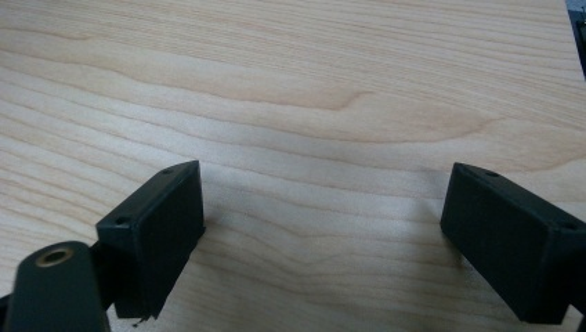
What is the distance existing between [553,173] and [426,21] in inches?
3.50

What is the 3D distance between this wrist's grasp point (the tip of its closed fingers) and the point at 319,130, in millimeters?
21

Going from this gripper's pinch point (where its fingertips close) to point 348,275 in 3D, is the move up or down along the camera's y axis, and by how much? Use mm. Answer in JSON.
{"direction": "down", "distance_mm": 28}

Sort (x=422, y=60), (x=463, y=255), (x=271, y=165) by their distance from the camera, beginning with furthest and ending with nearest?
1. (x=422, y=60)
2. (x=271, y=165)
3. (x=463, y=255)

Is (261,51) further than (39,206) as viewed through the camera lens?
Yes

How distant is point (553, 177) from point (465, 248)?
0.193 ft

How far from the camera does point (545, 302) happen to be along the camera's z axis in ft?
0.200

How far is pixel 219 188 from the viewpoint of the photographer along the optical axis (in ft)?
0.353

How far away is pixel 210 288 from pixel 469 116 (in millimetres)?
117

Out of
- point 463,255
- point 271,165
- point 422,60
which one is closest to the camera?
point 463,255

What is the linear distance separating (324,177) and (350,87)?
0.044 metres

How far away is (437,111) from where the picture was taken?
0.123 metres

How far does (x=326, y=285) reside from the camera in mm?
92

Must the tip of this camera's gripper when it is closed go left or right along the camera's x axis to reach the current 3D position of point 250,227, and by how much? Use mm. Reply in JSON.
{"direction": "left", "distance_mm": 23}

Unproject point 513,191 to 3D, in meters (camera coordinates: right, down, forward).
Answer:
(0.052, 0.006, 0.070)

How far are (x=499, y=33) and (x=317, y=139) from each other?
0.357 feet

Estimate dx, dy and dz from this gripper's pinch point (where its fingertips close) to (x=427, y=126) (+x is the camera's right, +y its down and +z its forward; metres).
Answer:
(0.045, -0.022, 0.007)

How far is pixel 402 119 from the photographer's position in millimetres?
121

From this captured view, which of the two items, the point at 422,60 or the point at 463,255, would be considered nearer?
the point at 463,255

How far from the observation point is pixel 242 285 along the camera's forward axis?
93mm

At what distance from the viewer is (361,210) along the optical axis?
0.104 m

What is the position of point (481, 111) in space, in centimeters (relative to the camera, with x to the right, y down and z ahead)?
(7.8, -2.2, 12.3)

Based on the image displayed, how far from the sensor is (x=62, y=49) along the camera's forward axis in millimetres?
141

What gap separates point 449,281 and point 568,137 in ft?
0.261

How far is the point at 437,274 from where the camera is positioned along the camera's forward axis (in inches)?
3.69

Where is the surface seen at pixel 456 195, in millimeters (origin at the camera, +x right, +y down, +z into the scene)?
(46, 8, 84)

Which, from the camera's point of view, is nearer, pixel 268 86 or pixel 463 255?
pixel 463 255
